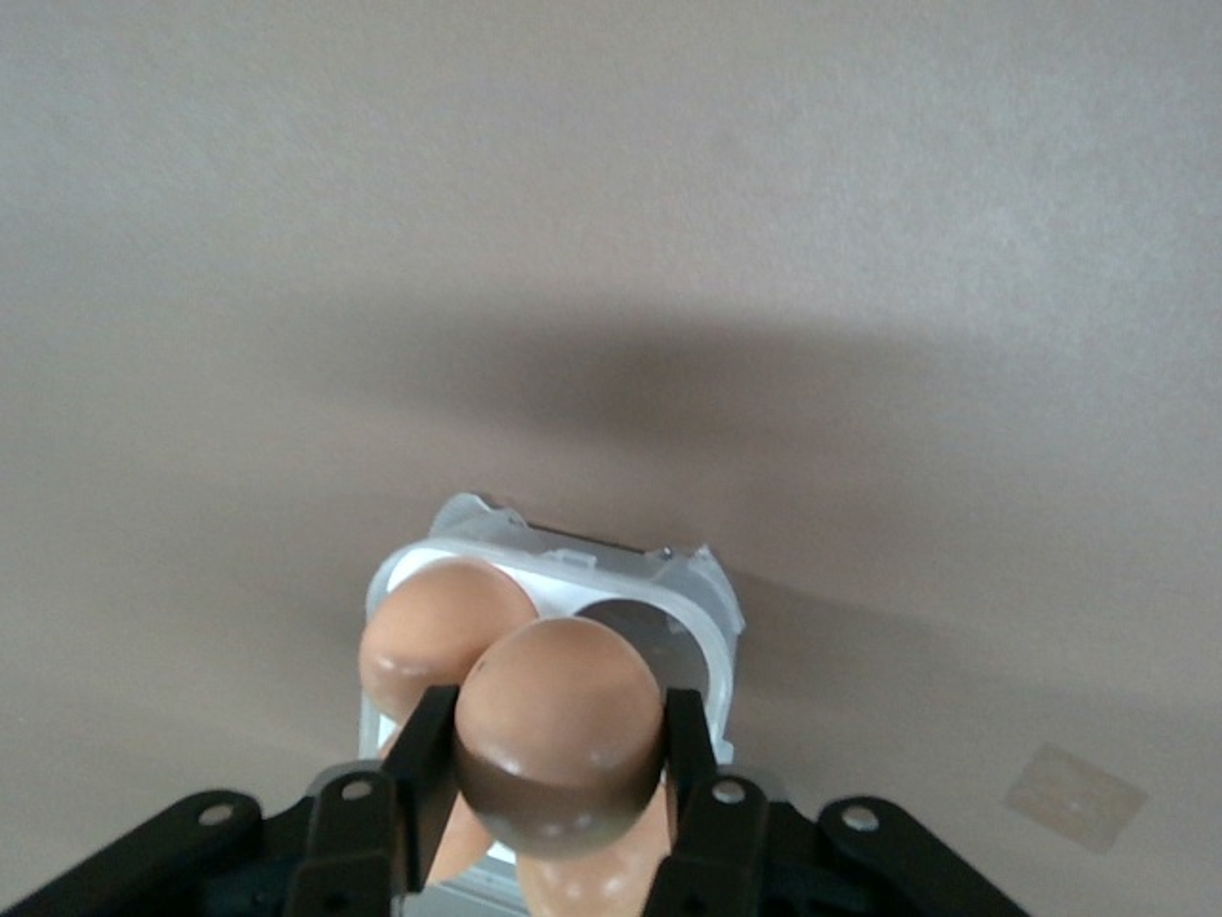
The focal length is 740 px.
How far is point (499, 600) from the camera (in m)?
0.186
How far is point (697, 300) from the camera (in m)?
0.201
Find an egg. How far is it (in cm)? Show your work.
Location: (558, 717)
Endpoints: (558, 619), (558, 856)
Size in the image = 856 - 619 = 237 px
Physical size ≈ 4.2 cm
Depth = focal length * physical size / size in the image = 740 * 4.2 / 237 = 13.1 cm
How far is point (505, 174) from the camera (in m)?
0.207
